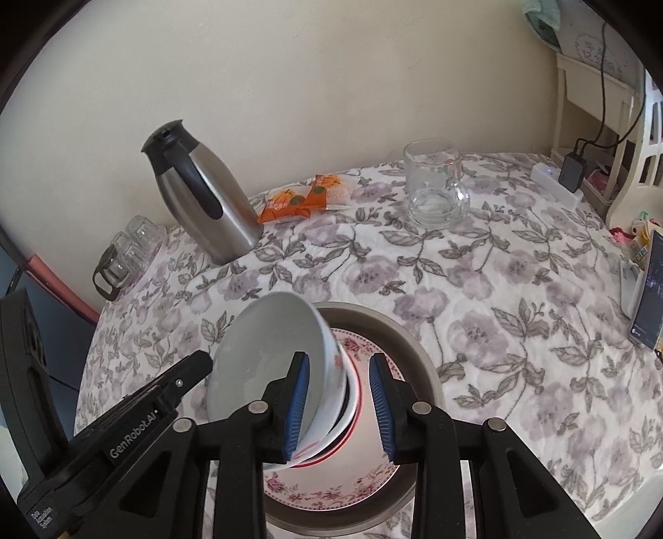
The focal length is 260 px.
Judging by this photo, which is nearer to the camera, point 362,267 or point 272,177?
point 362,267

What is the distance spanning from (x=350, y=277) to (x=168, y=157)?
0.31 metres

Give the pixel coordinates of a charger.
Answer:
(572, 173)

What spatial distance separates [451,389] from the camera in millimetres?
236

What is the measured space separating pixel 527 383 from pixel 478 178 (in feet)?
1.21

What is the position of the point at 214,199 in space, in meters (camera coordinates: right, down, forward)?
(-0.168, -0.128, 0.306)

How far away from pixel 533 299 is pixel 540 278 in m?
0.03

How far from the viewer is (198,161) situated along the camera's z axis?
302 millimetres

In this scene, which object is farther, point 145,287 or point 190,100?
point 145,287

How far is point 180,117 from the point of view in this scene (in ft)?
1.27

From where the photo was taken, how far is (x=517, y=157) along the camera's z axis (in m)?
0.40

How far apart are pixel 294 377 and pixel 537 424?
0.881 feet

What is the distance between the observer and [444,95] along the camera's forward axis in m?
0.38

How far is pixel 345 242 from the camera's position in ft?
1.27

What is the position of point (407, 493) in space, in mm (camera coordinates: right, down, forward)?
(56, 159, 150)

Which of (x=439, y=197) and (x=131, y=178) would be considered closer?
(x=439, y=197)

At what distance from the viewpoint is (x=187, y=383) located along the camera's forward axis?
137mm

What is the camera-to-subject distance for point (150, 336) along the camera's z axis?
15.46 inches
